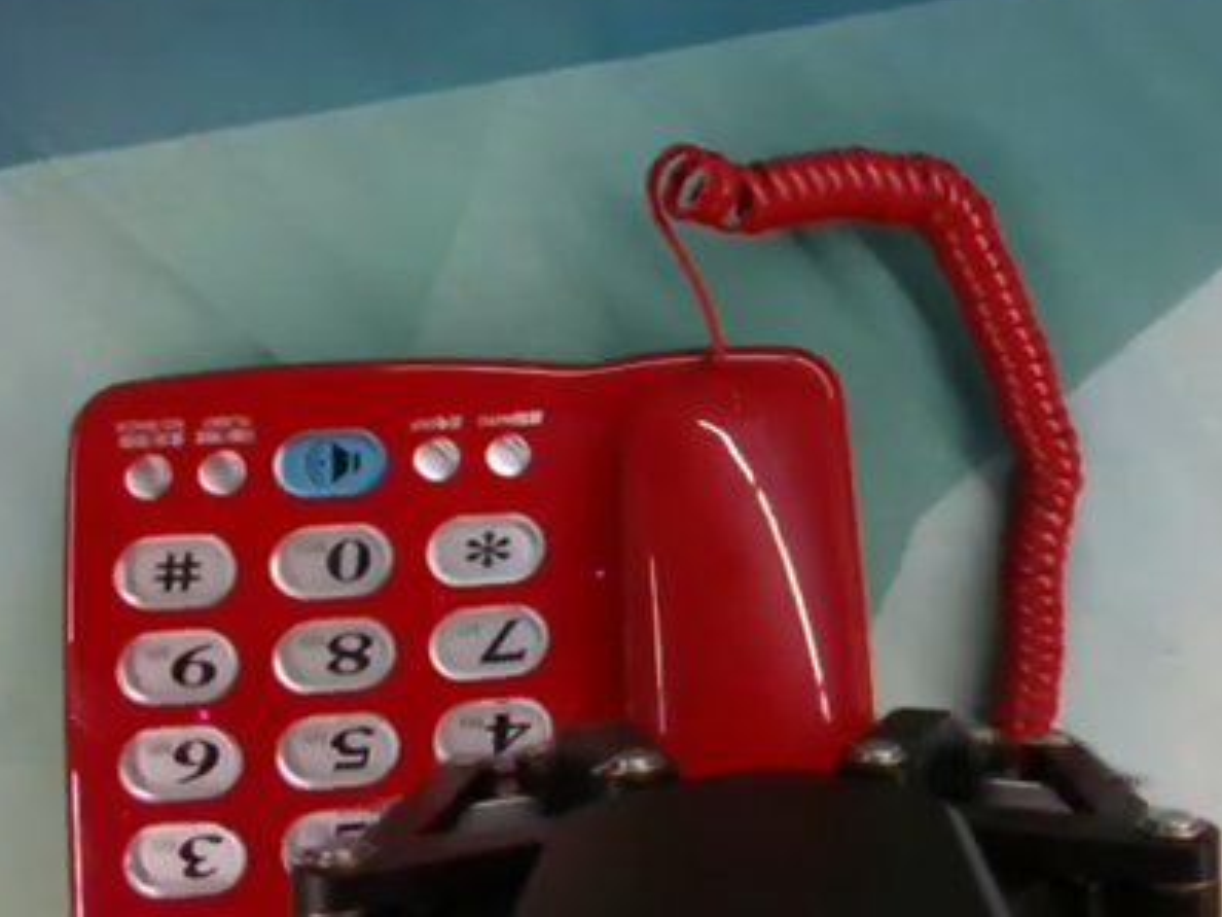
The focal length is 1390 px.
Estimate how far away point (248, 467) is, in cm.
27.7
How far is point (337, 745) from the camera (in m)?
0.272
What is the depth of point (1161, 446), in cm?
32.4
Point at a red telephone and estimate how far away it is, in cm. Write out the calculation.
Position in the image: (421, 560)
Edges: (65, 629), (1059, 391)
Apparent size = sqrt((1059 - 65)^2 + (629 - 391)^2) = 1022 px
True size: about 21.1 cm
Depth = focal length * true size / apparent size = 1390 * 21.1 / 1022 = 28.7 cm
